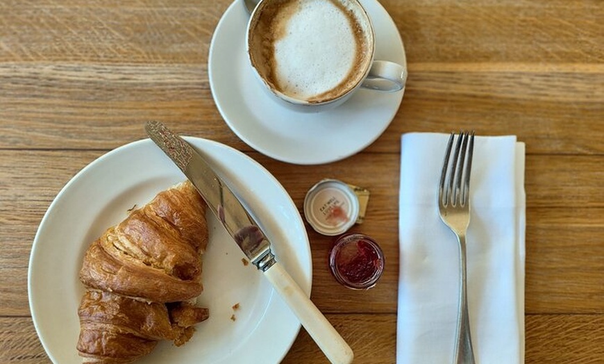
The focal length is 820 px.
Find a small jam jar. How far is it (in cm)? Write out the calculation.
Pixel: (356, 261)
Edges: (341, 236), (372, 286)
Apparent span = √((372 − 341)² + (286 − 236)²) = 59 px
Physical span ≈ 4.3 cm
Distance = focal length × physical span ÷ apparent span = 820 × 4.3 ÷ 59 = 59.8 cm
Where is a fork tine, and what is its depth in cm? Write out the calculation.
Pixel: (454, 171)
Edges: (451, 204), (459, 131)
Apparent span = √((459 − 451)² + (204 − 131)²) = 73 px
Physical span ≈ 5.4 cm
Distance = focal length × physical span ÷ apparent span = 820 × 5.4 ÷ 73 = 60.7 cm
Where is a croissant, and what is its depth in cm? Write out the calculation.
Pixel: (152, 249)
Edges: (96, 288), (205, 213)
Apparent span = √((205 − 96)² + (288 − 213)²) = 132 px
Physical span ≈ 9.0 cm
Distance = focal length × physical span ÷ apparent span = 820 × 9.0 ÷ 132 = 55.9 cm
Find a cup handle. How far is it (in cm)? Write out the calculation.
Pixel: (385, 76)
Edges: (363, 80), (406, 75)
Apparent span = √((406 − 363)² + (80 − 75)²) = 43 px
Physical span ≈ 3.0 cm
Distance = focal length × physical span ÷ apparent span = 820 × 3.0 ÷ 43 = 57.2 cm
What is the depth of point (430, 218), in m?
0.609
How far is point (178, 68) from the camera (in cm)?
62.2
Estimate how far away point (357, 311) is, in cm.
61.0
